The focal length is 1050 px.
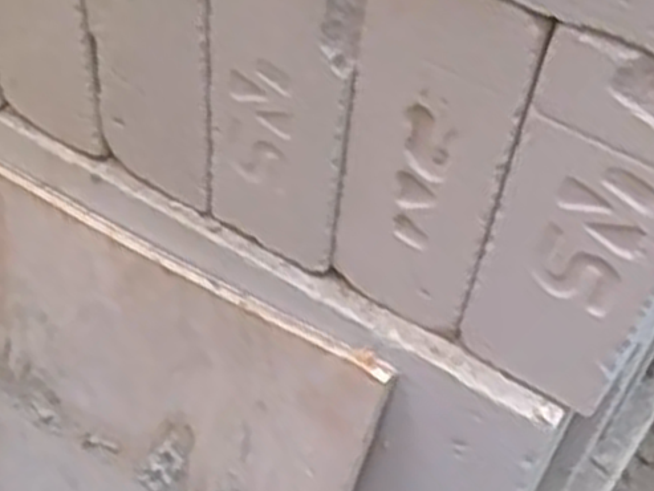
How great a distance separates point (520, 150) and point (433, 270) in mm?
93

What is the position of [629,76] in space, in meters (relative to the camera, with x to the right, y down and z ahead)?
(0.105, -0.058, 0.384)

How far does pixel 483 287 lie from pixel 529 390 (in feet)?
0.213

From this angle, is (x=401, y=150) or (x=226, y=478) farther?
(x=226, y=478)

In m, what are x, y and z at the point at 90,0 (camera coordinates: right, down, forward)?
(-0.115, -0.119, 0.513)

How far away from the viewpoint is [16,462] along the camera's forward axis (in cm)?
77.9

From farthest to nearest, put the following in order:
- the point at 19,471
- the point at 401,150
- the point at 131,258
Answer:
1. the point at 19,471
2. the point at 131,258
3. the point at 401,150

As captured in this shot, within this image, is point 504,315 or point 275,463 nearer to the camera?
point 504,315

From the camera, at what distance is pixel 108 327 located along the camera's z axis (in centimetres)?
64.6

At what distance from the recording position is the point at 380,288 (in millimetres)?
536

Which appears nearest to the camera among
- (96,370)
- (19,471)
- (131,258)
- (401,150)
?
(401,150)

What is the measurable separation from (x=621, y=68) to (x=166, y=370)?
344 millimetres

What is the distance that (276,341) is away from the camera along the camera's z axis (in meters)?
0.577

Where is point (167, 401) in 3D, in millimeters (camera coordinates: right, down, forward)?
(-99, 97, 643)

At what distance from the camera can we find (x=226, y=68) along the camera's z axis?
0.493m

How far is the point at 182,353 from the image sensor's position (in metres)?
0.613

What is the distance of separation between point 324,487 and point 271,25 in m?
0.276

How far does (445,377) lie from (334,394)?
0.065 metres

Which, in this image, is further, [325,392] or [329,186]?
[325,392]

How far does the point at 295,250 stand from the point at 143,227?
0.104 m

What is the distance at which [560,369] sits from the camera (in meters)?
0.495

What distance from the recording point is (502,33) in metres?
0.401

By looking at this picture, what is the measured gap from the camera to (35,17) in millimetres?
538
